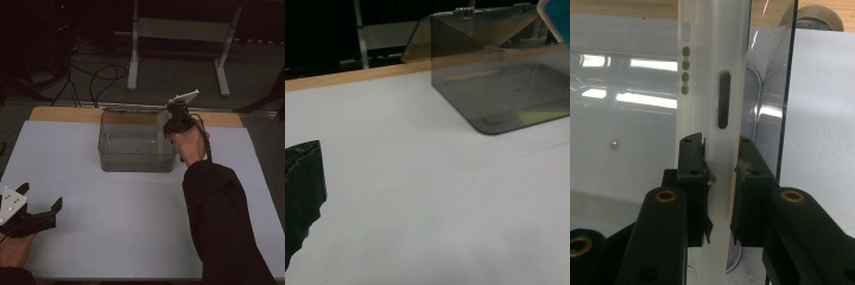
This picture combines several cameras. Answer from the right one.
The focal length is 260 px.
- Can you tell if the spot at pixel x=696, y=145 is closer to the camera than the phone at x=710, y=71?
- No
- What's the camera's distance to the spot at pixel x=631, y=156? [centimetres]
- 20.7 cm
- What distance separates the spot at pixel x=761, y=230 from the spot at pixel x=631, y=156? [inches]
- 6.0 in
